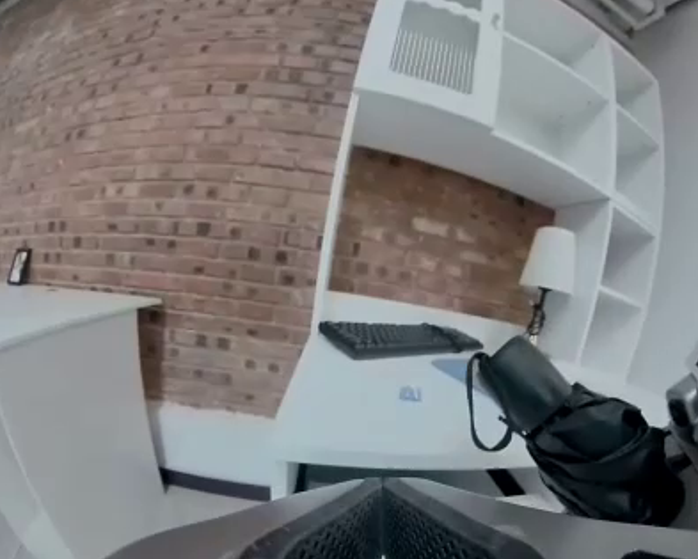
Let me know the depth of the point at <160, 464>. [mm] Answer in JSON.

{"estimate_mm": 784}

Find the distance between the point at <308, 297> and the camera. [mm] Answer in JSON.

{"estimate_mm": 819}

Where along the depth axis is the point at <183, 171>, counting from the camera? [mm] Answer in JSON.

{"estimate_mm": 791}

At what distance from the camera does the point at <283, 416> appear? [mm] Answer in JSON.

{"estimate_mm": 213}

